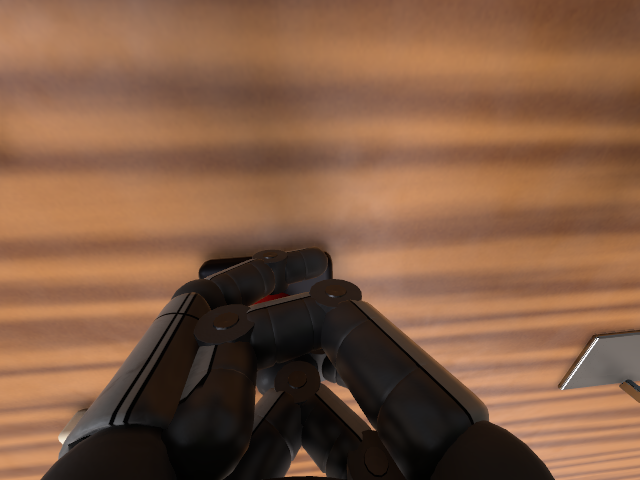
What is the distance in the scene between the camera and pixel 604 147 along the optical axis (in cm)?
16.5

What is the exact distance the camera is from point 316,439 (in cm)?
7.0

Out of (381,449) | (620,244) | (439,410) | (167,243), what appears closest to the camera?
(439,410)

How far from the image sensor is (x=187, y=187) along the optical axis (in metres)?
0.152

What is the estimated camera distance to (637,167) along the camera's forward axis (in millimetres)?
174

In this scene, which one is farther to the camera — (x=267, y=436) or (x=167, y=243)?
(x=167, y=243)

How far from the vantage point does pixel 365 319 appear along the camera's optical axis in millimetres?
62

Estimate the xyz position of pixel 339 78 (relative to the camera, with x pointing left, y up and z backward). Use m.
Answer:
(-0.011, 0.094, -0.133)

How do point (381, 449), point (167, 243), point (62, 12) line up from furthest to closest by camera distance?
point (167, 243), point (62, 12), point (381, 449)

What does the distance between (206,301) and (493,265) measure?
9.17 inches

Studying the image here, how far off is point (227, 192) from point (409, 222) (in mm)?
137

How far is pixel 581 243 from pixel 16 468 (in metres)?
0.678

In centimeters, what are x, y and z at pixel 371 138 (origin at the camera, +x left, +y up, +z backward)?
(-3.4, 6.6, -14.9)

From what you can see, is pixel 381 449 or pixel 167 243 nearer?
pixel 381 449

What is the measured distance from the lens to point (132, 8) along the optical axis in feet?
0.370

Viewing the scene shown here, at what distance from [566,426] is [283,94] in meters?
0.609

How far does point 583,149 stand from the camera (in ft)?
0.538

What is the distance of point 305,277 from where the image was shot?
0.110 meters

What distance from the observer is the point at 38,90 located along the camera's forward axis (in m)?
0.124

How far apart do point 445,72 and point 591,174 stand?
0.479 ft

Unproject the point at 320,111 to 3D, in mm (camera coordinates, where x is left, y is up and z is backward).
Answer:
(0, 79, -139)

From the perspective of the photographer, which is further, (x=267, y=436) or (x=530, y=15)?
(x=530, y=15)

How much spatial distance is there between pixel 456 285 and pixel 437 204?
0.087 metres
